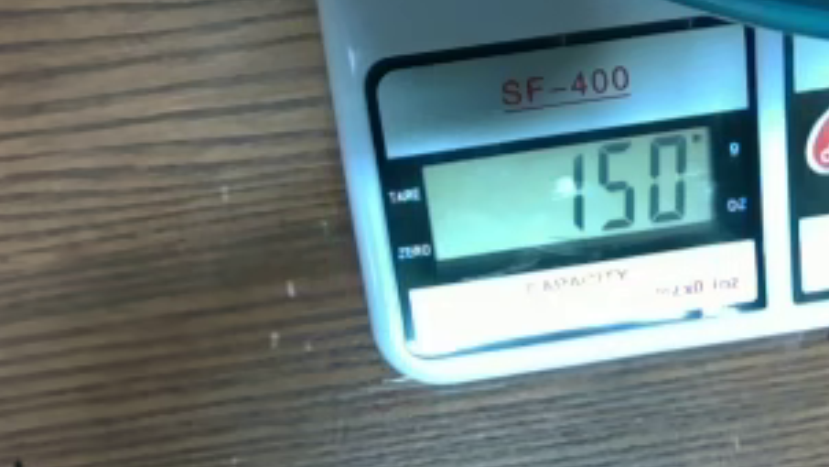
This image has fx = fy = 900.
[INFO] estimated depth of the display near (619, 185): 16.2 cm
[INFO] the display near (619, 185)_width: 1.7 cm
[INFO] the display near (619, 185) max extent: 5.1 cm
